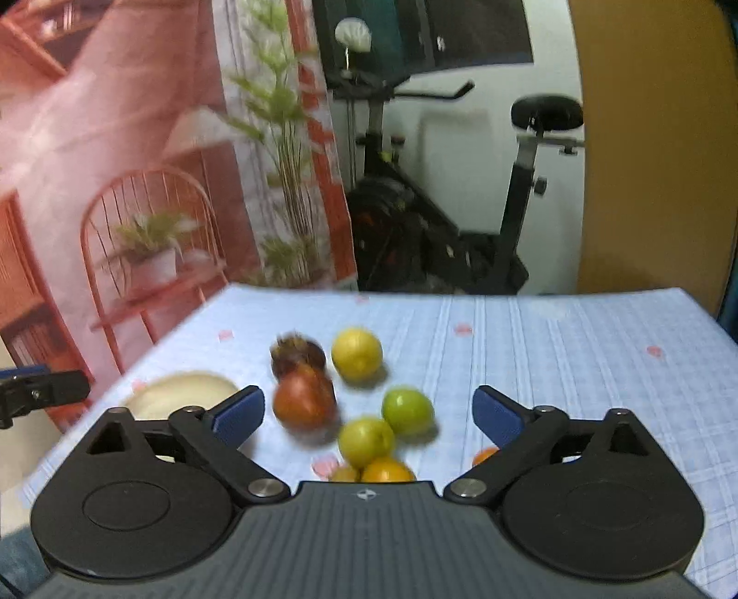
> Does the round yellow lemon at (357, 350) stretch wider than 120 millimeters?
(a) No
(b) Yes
a
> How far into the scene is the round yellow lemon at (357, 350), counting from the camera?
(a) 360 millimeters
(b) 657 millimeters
a
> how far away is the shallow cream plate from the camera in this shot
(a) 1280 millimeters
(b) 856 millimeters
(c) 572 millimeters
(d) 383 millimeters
d
